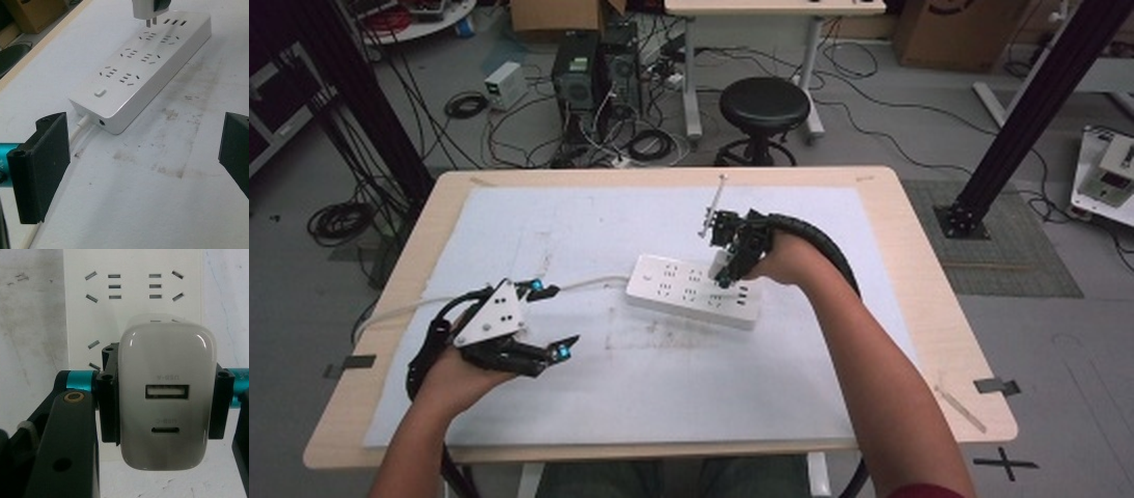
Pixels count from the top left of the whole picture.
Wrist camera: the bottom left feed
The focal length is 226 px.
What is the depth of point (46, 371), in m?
0.169
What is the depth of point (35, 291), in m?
0.164
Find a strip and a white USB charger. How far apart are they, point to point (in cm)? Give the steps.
Strip: pixel (134, 291), depth ≈ 14.0 cm
White USB charger: pixel (167, 397), depth ≈ 8.4 cm
Difference in the image plane ≈ 6.2 cm
Depth difference = 14.0 - 8.4 = 5.6 cm
Total distance = √(difference in the image plane² + depth difference²) = √(6.2² + 5.6²) = 8.4 cm
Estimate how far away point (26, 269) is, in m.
0.163
